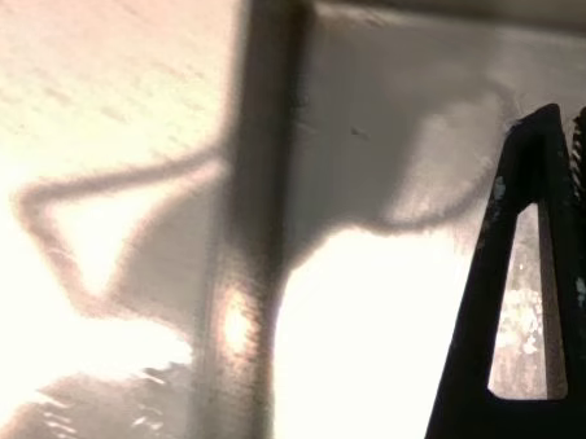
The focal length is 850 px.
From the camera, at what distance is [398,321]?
0.609m

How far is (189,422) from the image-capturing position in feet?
1.269

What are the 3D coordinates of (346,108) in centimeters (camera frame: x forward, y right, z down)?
(61.0, 4.1, -8.0)

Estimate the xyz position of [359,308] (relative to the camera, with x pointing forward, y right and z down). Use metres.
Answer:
(0.610, 0.050, 0.063)

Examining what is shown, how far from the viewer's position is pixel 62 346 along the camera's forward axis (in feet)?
1.264

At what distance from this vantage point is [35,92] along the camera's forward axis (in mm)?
383

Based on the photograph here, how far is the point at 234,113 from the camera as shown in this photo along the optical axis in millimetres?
387

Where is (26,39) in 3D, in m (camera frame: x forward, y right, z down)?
(0.383, -0.106, -0.076)

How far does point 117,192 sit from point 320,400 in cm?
28.0

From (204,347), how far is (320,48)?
29.0 centimetres

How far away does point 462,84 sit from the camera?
0.608 metres

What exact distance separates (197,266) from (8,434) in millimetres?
99

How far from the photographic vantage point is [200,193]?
0.386m

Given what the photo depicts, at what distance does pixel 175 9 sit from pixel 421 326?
315 mm

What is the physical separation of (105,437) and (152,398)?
0.024 m

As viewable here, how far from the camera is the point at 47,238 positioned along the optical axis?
1.261 ft

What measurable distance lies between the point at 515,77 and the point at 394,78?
0.090m

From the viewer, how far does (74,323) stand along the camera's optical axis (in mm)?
385
